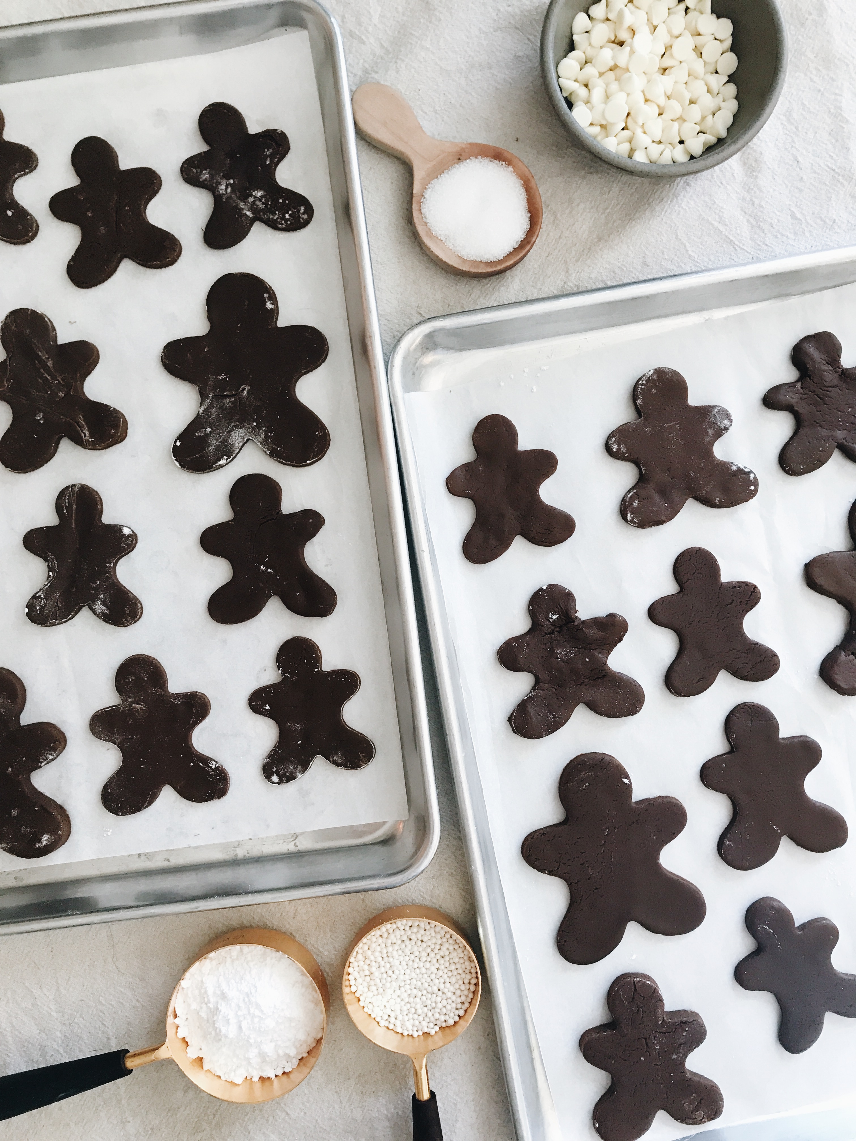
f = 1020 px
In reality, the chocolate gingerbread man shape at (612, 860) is nine centimetres wide.
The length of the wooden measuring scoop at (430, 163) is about twelve centimetres.
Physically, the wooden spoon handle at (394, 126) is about five centimetres in length.
